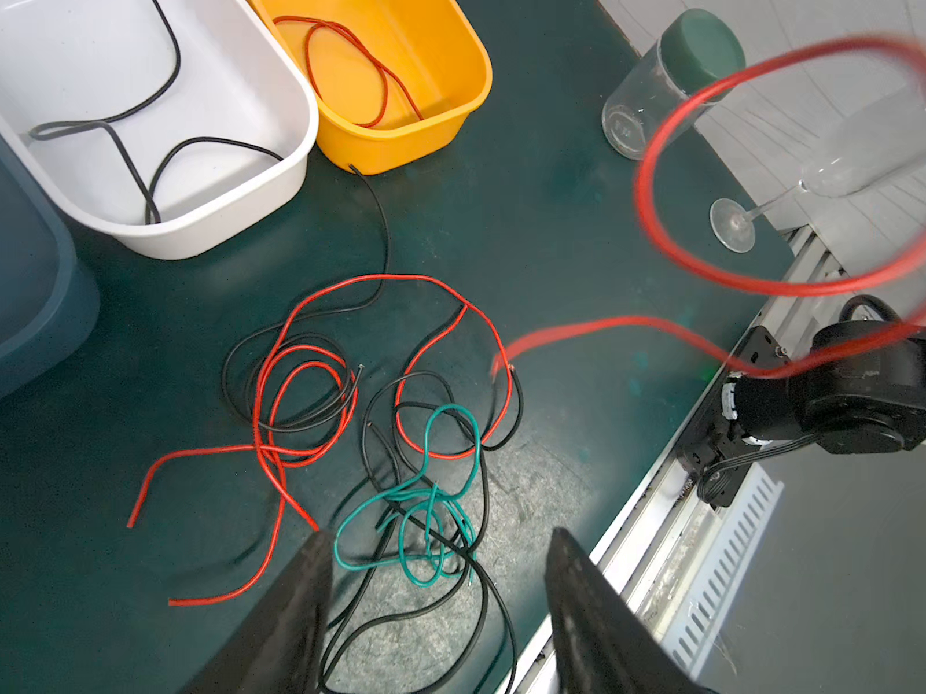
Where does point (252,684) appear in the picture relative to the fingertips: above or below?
Below
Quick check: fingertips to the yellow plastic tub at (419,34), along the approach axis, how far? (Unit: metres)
Roughly 0.396 metres
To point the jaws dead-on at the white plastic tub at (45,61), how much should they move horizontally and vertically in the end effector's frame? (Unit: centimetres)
27.9 centimetres left; 12.7 centimetres up
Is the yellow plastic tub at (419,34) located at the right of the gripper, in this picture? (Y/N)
N
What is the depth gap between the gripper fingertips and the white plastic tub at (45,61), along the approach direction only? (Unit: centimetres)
Roughly 27.5 centimetres
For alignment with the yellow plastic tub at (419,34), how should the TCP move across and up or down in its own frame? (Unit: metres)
0.012 metres left; 0.161 metres up
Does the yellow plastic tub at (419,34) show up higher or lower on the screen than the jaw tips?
Higher
